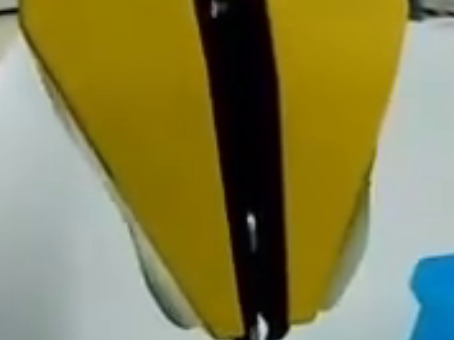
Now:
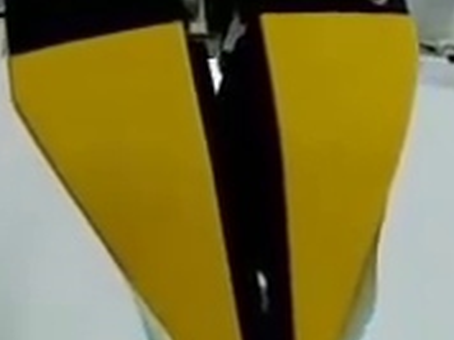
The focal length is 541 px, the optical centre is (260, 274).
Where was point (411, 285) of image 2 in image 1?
out of view
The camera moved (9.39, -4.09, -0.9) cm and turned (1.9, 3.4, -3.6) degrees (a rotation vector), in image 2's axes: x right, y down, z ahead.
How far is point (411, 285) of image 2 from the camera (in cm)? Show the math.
Same point in image 1: out of view, so can't triangulate
Estimated depth: about 36.8 cm
